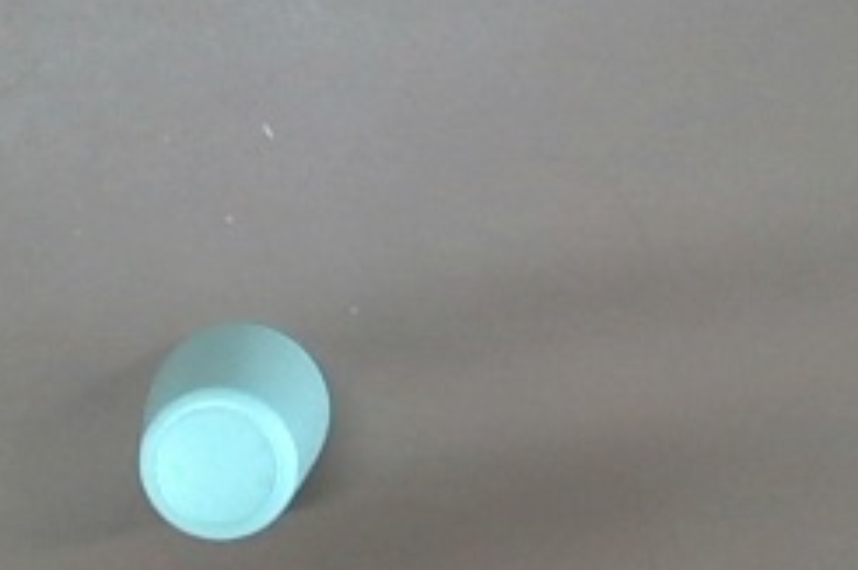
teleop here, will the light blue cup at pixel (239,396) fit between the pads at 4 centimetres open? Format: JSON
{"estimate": false}
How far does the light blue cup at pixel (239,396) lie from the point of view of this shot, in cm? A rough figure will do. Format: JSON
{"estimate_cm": 48}
